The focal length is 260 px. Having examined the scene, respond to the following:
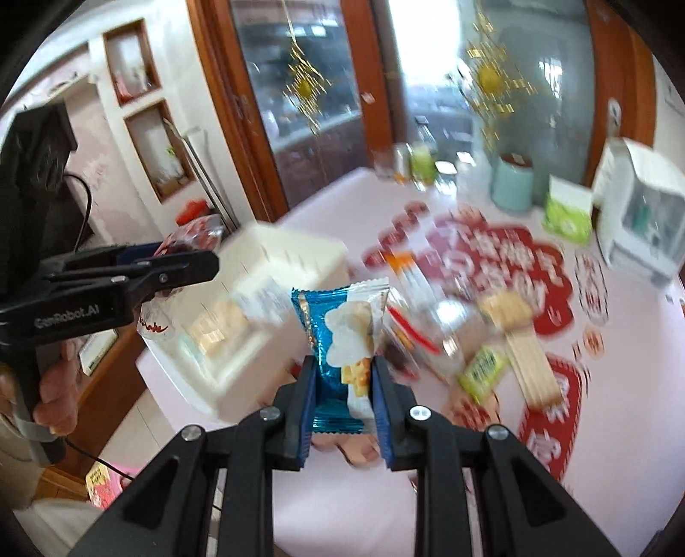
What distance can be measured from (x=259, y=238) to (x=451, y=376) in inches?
17.29

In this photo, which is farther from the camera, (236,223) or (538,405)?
(236,223)

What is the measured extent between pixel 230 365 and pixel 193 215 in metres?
1.154

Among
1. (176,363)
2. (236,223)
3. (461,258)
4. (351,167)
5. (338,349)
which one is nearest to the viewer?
(338,349)

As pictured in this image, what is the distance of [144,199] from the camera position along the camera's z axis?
113.4cm

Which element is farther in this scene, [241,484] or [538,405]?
[538,405]

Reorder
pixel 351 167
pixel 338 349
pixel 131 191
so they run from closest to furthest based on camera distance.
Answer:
pixel 338 349 < pixel 351 167 < pixel 131 191

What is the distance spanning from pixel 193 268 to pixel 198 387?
311mm

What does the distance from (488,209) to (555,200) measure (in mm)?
185

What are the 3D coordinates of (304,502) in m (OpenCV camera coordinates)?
(-0.045, 0.241, 0.232)

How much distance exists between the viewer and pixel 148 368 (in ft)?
1.308

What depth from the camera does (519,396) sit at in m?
0.269

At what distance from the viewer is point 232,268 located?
0.491 meters

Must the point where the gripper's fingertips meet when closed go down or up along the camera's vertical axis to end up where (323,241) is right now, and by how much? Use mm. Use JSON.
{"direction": "up", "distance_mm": 123}

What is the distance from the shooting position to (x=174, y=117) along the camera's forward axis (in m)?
1.024

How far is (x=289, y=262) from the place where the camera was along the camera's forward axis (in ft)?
1.691

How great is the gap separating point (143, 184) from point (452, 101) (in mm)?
1555

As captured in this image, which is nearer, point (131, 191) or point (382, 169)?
point (382, 169)

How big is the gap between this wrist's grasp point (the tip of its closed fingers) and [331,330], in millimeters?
27

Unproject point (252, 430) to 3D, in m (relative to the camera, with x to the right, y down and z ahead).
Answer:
(-0.027, 0.040, 0.067)

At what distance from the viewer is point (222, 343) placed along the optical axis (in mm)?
371

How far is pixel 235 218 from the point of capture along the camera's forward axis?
154.9 cm

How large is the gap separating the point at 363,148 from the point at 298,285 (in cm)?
61.5

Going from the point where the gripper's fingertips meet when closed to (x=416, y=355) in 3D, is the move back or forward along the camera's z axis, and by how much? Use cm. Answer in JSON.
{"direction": "forward", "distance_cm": 16.4}

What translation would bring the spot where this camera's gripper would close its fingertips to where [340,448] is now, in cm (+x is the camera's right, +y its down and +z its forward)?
(-0.5, 14.7, 14.7)

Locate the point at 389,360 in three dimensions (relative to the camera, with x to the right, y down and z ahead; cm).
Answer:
(6.0, 8.5, 33.1)

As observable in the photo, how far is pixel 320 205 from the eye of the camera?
68.3 centimetres
